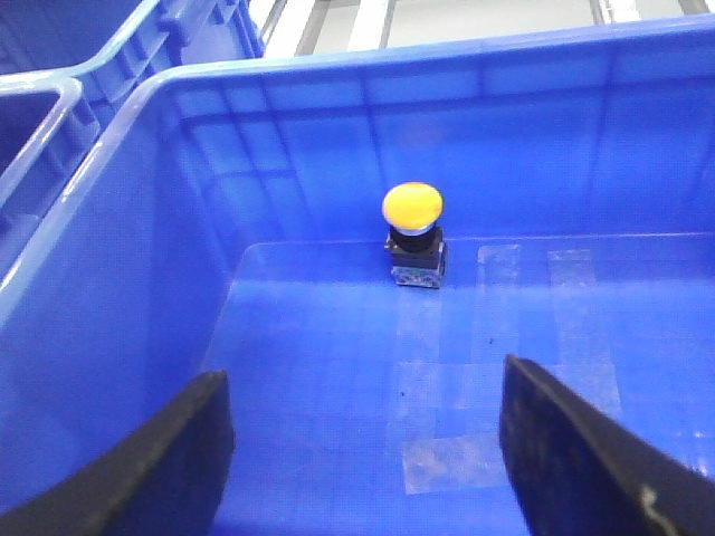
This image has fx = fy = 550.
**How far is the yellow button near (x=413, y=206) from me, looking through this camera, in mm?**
354 mm

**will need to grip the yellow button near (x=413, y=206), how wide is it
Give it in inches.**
1.5 in

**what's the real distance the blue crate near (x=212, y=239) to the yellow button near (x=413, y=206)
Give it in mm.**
161 mm

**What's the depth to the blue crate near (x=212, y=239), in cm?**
41.8 cm

